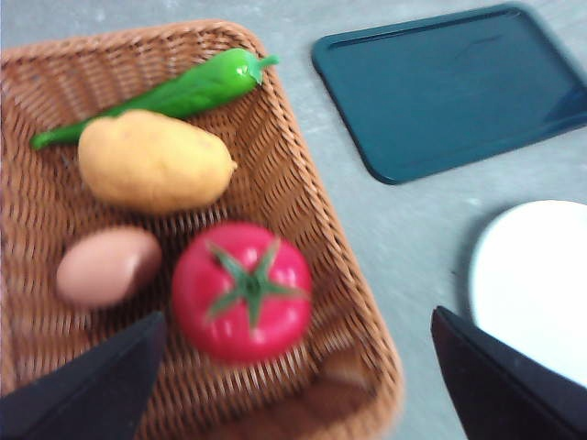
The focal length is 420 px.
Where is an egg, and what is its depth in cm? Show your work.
Position in the image: (108, 264)
Edges: (92, 235), (122, 299)
Size in the image = √((122 − 92)² + (299 − 235)²) = 71 px
True size ≈ 4.2 cm
Depth = focal length × true size ÷ size in the image = 420 × 4.2 ÷ 71 = 24.8 cm
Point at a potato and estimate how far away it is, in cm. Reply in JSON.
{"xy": [154, 162], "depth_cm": 25.3}
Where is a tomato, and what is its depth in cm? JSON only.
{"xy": [240, 290], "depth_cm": 21.8}
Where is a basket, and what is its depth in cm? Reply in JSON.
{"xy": [303, 175], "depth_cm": 27.1}
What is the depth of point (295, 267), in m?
0.233
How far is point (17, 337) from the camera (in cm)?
21.4
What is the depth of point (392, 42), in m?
0.422
